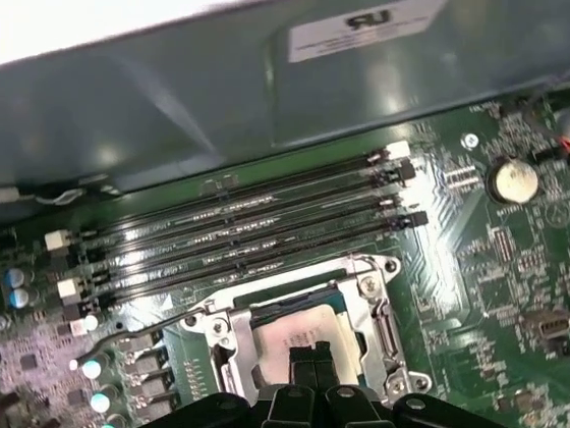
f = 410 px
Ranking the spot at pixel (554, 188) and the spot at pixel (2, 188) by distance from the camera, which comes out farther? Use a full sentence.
In terms of distance to the camera, between the spot at pixel (554, 188) and the spot at pixel (2, 188) the larger belongs to the spot at pixel (554, 188).

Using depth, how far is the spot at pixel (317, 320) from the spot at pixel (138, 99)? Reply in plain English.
Straight-line distance, the spot at pixel (317, 320) to the spot at pixel (138, 99): 0.124 meters.

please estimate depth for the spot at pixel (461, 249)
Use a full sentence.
From the viewpoint of this photo, the spot at pixel (461, 249) is 0.188 meters away.

